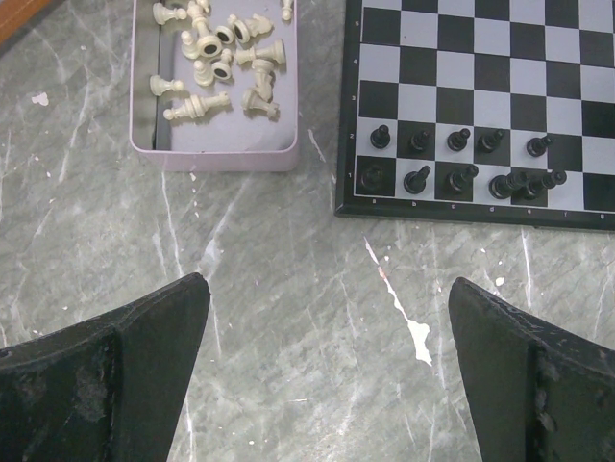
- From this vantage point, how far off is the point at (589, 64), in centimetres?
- About 33.5 centimetres.
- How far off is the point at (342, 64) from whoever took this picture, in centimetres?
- I'd say 33.6 centimetres.
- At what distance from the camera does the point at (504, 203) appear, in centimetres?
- It's 32.0 centimetres away.
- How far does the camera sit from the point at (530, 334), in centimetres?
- The depth is 8.7 centimetres.
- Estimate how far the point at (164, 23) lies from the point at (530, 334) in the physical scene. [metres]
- About 0.364 metres, straight-line.
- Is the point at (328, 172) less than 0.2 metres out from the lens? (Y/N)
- N
